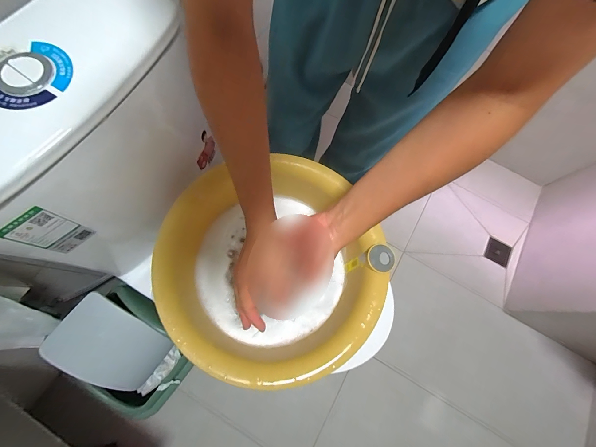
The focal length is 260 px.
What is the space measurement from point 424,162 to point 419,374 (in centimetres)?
114.6

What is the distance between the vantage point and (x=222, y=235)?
506mm

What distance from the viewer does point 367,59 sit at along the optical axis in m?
0.41

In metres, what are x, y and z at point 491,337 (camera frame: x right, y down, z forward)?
(0.743, 0.437, 1.010)

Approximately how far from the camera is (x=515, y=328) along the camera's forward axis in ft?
3.21

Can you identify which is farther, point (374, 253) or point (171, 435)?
point (171, 435)

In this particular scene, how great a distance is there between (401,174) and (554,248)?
101.8 centimetres

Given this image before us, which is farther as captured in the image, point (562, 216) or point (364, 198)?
point (562, 216)

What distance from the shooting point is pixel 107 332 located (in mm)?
563

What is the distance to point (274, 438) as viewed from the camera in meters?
0.82

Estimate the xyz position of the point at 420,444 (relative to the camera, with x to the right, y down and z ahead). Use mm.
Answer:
(493, 887, 1057)

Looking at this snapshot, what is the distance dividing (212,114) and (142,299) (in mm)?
542

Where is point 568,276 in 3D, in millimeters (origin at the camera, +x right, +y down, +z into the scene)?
(862, 167, 838)

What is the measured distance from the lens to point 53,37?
1.113ft

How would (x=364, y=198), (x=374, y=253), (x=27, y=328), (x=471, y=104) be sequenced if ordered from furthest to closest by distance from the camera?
(x=27, y=328) → (x=374, y=253) → (x=364, y=198) → (x=471, y=104)

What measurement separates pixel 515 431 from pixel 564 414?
19.6cm

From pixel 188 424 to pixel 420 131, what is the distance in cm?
102.2

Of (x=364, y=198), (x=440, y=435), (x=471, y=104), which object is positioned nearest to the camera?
(x=471, y=104)

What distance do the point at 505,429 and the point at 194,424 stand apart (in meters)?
1.07

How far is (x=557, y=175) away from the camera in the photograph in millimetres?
974

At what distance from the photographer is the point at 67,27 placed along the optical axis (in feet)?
1.14

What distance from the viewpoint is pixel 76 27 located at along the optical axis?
0.35m

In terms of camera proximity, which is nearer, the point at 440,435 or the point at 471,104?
the point at 471,104
